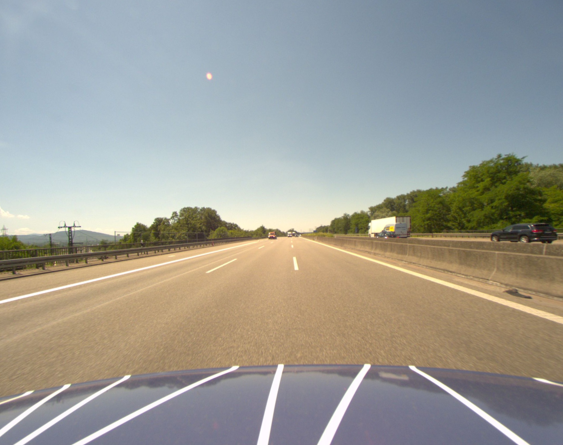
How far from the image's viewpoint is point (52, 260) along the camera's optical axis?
497 inches

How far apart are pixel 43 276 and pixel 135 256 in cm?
993

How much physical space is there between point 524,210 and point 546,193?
3.54m

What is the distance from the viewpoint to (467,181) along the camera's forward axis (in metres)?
48.1

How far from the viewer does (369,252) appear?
17166 mm

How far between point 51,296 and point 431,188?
66.3 m

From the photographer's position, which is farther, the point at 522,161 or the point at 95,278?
the point at 522,161

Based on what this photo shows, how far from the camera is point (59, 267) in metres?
14.1

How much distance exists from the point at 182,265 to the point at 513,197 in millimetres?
46821

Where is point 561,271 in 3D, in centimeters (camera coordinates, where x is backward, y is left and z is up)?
(-512, -565, -100)

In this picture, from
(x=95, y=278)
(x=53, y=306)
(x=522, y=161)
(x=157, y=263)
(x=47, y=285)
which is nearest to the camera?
(x=53, y=306)

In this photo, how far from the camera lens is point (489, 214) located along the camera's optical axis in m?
41.2

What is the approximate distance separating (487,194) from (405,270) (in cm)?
4407

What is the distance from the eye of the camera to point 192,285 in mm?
8367

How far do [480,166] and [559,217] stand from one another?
14.8 m

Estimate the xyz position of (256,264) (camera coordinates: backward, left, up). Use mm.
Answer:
(-13937, 1372, -2335)

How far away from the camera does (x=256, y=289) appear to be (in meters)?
7.59

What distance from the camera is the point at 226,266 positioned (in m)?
13.3

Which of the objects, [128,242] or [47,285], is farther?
[128,242]

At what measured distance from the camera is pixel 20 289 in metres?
8.63

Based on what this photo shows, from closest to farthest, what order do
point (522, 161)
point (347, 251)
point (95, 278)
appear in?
1. point (95, 278)
2. point (347, 251)
3. point (522, 161)

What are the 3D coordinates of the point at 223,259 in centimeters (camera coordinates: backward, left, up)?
(-1710, 391, -256)
